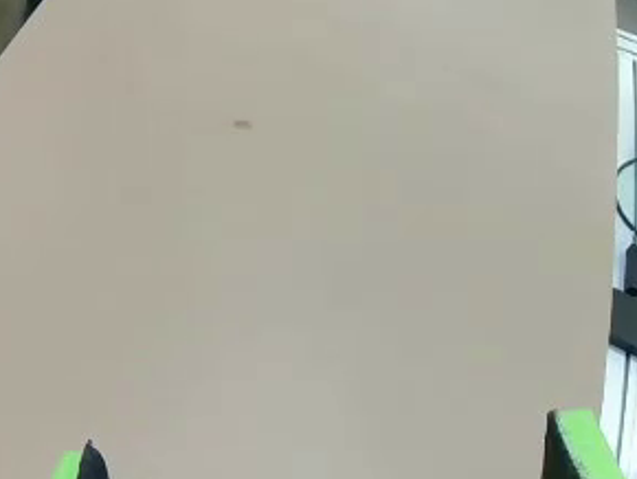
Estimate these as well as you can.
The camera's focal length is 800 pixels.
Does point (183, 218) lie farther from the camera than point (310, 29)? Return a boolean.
False
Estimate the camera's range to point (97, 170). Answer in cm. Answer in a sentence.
The distance from the camera to point (97, 170) is 64.8cm.
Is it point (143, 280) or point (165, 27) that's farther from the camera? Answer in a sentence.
Seen from the camera, of point (143, 280) and point (165, 27) the further one is point (165, 27).
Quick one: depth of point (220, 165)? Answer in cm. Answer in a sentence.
The depth of point (220, 165) is 67.1cm.
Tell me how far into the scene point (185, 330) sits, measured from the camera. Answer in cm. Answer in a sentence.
In camera coordinates, point (185, 330) has a depth of 58.6cm.
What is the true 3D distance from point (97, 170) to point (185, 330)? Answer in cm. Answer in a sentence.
The distance of point (97, 170) from point (185, 330) is about 16.5cm.
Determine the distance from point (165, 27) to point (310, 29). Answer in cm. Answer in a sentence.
Going straight from point (165, 27) to point (310, 29) covers 14.5cm.
